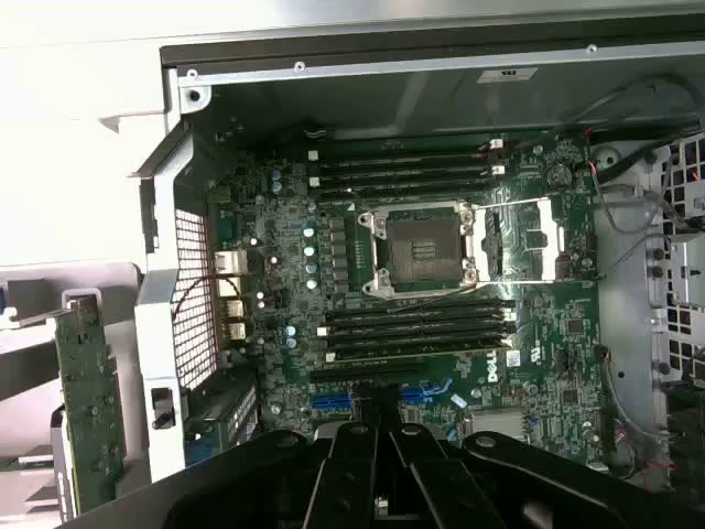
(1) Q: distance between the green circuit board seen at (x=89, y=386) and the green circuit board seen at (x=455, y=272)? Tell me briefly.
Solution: roughly 11.3 inches
